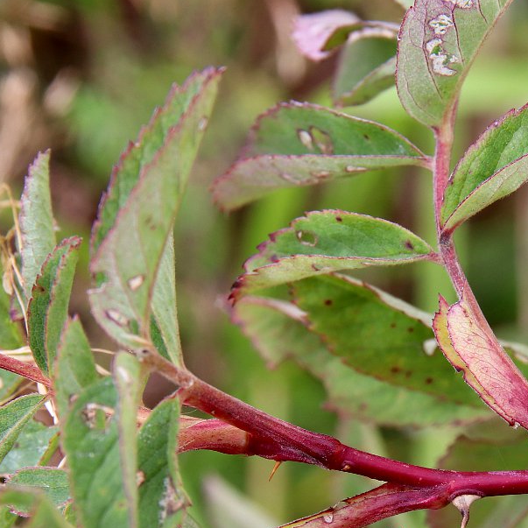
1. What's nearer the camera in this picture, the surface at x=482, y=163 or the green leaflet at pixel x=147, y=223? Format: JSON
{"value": "green leaflet at pixel x=147, y=223"}
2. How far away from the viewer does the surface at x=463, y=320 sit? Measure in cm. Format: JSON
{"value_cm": 15.2}
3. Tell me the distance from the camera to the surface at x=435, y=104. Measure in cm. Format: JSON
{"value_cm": 15.9}
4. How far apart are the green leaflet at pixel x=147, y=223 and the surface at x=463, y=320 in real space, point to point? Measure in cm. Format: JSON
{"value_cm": 3.6}
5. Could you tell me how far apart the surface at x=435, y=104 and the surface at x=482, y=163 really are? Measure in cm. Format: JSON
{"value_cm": 0.9}
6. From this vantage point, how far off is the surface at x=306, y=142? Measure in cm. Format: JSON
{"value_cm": 16.8}
